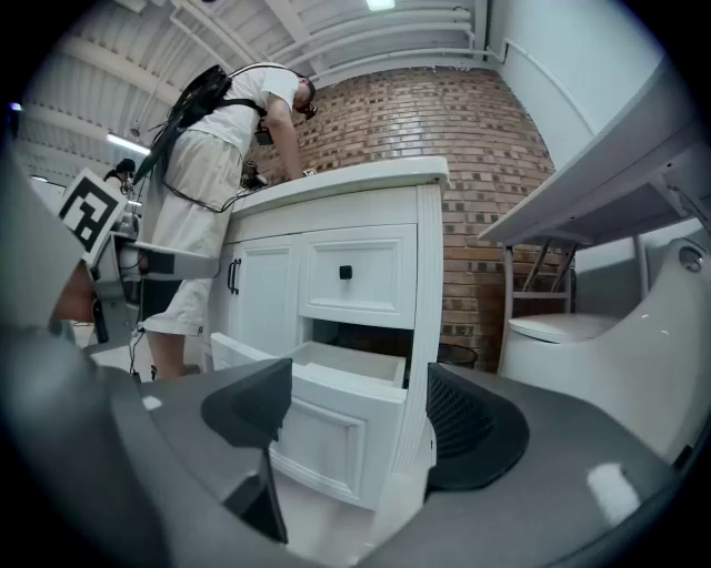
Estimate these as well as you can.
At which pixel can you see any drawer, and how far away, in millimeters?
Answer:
(x=323, y=412), 141mm
